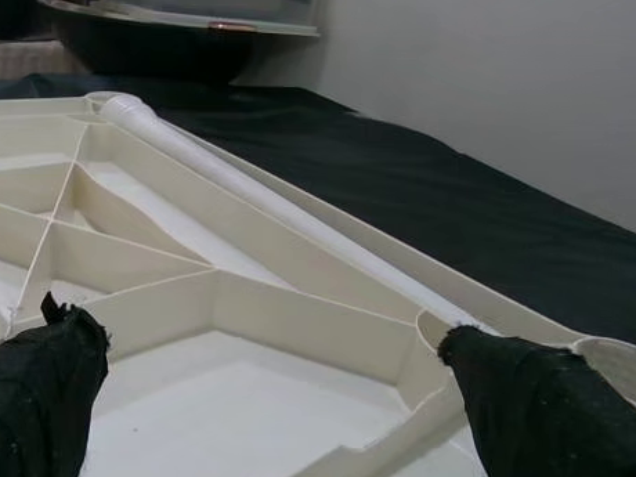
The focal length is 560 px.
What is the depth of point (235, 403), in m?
0.229
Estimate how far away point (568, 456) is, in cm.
7.0
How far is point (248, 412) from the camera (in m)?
0.226
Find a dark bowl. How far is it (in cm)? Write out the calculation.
Pixel: (83, 32)
Edges: (53, 24), (242, 67)
Span in the image = sqrt((242 - 53)^2 + (67 - 24)^2) = 194 px
True span ≈ 28.3 cm
Depth = focal length * true span / span in the image = 560 * 28.3 / 194 = 81.7 cm
